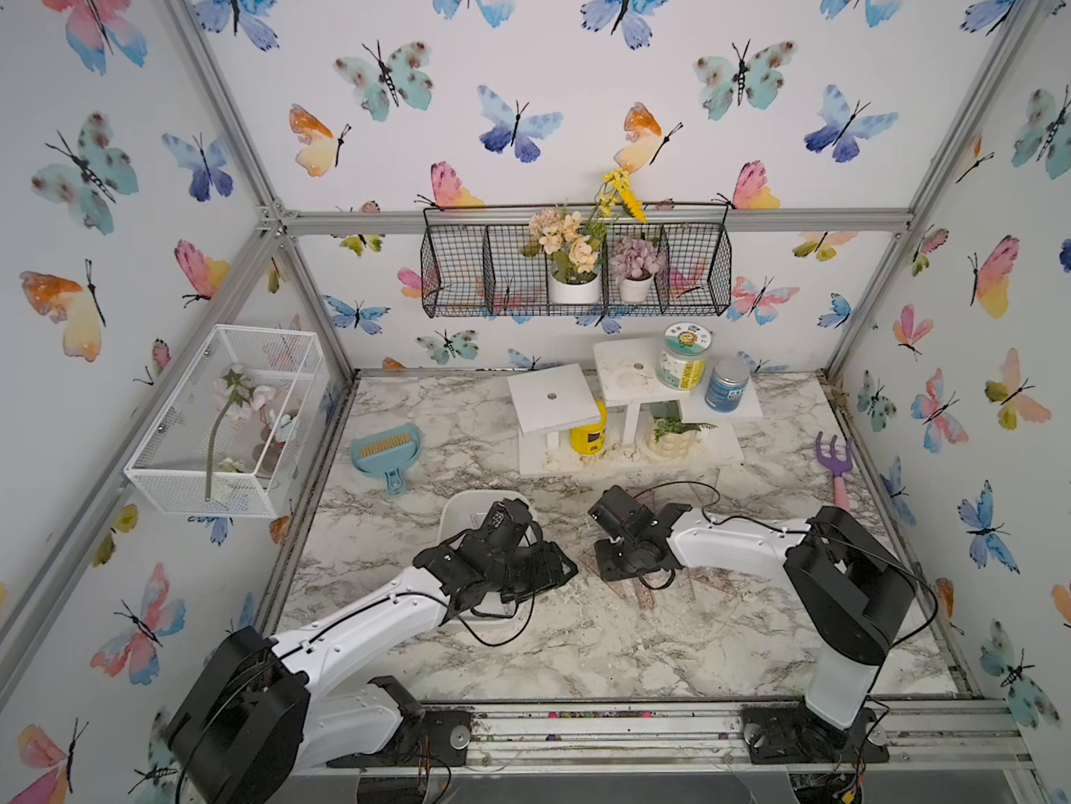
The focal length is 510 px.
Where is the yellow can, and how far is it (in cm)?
(588, 440), 101.9 cm
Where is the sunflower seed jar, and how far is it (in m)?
(682, 367), 0.845 m
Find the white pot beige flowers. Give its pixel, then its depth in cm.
(569, 284), 92.0 cm
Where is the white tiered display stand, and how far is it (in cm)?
(622, 419), 103.0 cm
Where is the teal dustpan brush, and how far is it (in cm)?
(387, 452), 106.8 cm
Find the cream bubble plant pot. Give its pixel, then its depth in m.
(672, 438), 1.004 m
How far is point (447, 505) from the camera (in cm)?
93.2
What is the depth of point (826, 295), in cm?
111.4
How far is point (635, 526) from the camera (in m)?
0.728
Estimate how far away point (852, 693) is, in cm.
57.7
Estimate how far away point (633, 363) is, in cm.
92.7
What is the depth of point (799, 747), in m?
0.731
